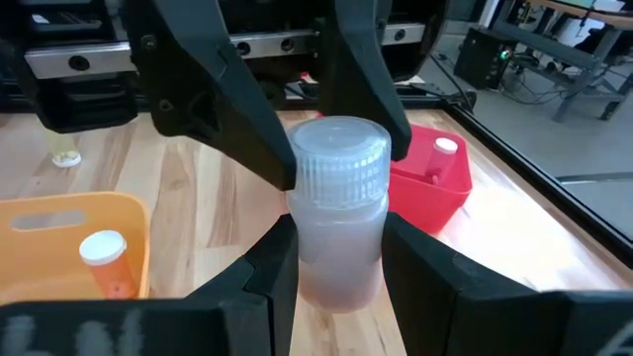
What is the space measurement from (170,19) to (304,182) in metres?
0.067

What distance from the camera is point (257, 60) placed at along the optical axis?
14.7cm

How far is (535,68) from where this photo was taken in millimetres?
3121

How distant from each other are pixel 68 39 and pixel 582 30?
3.811m

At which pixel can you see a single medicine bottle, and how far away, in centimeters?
[339, 214], 8.8 centimeters

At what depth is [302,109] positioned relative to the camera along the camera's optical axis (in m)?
0.552

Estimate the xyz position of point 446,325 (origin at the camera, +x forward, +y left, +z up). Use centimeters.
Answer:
(6.7, -2.7, -3.1)

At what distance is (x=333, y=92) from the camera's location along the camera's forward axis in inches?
5.34

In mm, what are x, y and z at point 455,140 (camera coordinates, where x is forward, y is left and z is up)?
(399, -173, 43)

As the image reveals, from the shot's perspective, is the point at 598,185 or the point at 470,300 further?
the point at 598,185

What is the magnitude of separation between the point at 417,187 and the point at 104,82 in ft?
0.893

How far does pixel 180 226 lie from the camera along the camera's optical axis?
0.322 meters

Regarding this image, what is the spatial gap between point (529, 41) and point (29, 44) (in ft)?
12.062

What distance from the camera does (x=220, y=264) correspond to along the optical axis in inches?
11.56

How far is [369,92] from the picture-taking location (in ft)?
0.352

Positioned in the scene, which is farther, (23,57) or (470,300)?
(23,57)

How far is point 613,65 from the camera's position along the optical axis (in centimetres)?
270.8

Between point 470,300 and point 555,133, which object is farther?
point 555,133
